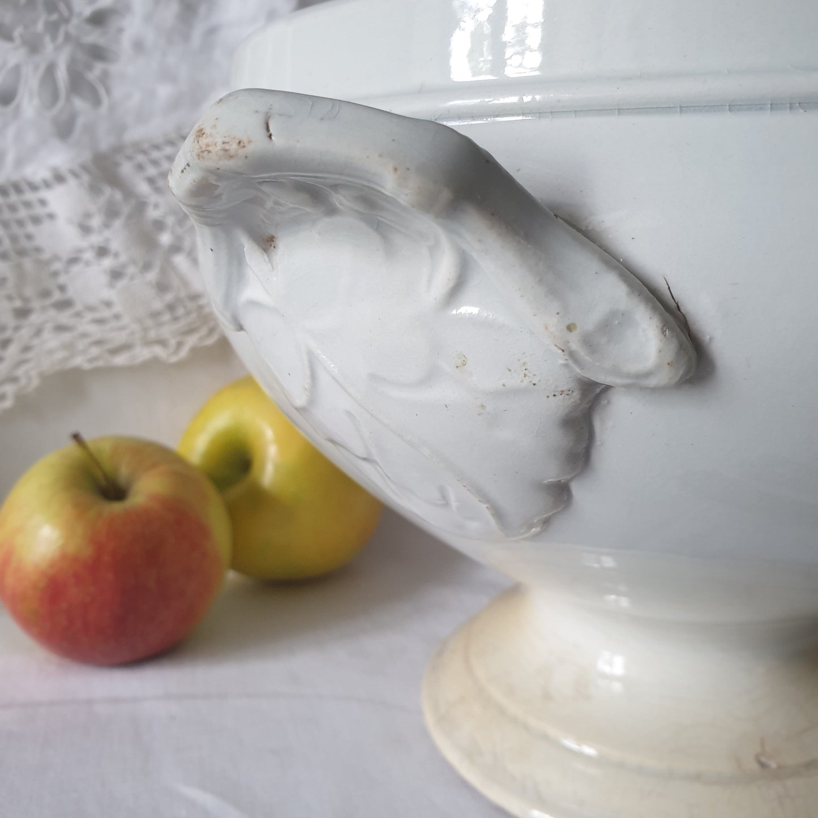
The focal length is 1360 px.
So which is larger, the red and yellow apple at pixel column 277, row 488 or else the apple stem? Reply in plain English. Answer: The larger object between the red and yellow apple at pixel column 277, row 488 and the apple stem turns out to be the red and yellow apple.
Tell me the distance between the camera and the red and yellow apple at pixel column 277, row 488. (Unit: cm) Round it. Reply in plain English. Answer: The image puts the red and yellow apple at pixel column 277, row 488 at a depth of 43 centimetres.
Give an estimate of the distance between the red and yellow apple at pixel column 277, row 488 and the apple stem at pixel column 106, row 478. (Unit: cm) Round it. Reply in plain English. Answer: Straight-line distance, the red and yellow apple at pixel column 277, row 488 to the apple stem at pixel column 106, row 478: 6 centimetres.
